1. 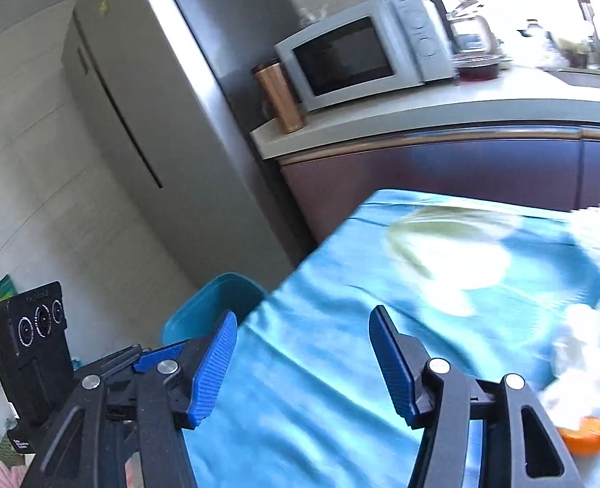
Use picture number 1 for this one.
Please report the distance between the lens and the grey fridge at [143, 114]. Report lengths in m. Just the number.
0.716
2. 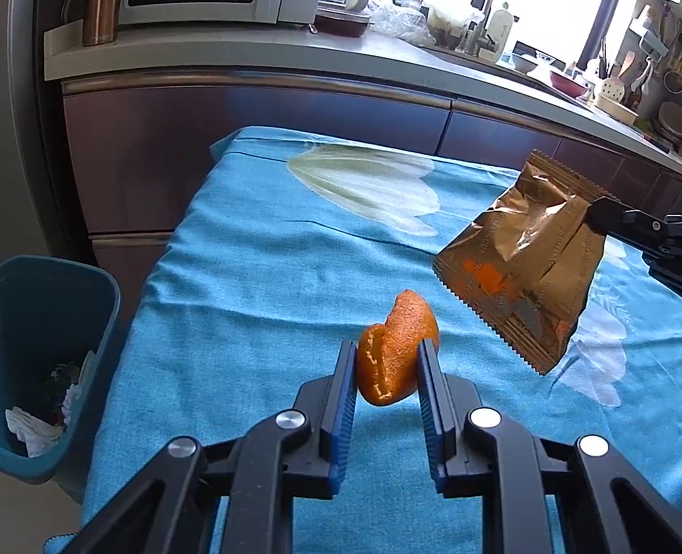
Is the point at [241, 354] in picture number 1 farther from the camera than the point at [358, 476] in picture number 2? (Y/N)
Y
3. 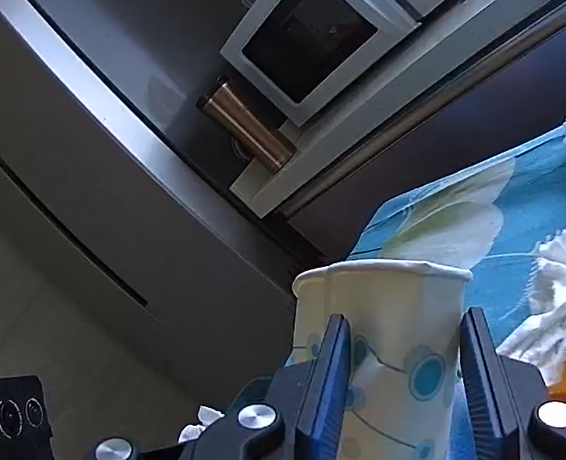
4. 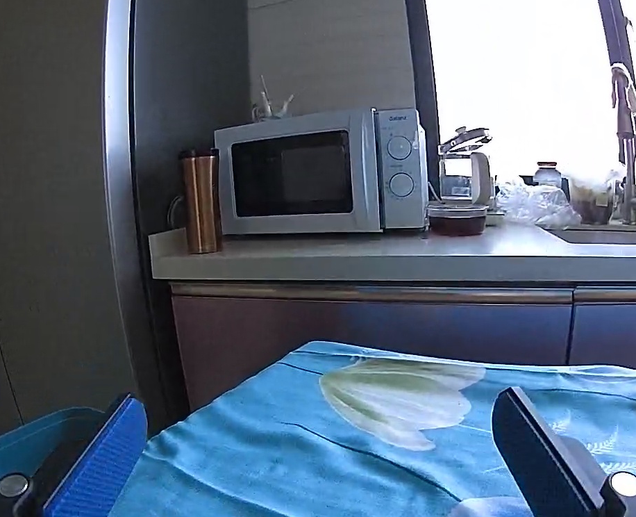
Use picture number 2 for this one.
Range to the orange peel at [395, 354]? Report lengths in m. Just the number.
0.118
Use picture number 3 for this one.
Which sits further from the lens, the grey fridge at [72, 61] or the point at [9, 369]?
point at [9, 369]
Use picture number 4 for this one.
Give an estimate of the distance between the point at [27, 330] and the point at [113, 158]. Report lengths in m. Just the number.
0.487
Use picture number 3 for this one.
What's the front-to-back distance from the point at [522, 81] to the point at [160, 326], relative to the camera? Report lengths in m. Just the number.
0.789
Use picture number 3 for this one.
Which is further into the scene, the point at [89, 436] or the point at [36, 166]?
point at [89, 436]
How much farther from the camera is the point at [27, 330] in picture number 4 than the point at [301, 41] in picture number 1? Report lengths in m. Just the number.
0.212
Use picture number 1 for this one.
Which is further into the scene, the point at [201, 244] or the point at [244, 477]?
point at [201, 244]
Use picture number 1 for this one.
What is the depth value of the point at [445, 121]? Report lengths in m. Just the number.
0.412
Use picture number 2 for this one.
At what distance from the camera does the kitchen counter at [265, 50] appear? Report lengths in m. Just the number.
0.469
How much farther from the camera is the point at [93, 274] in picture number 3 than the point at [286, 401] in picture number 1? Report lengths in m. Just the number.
1.086
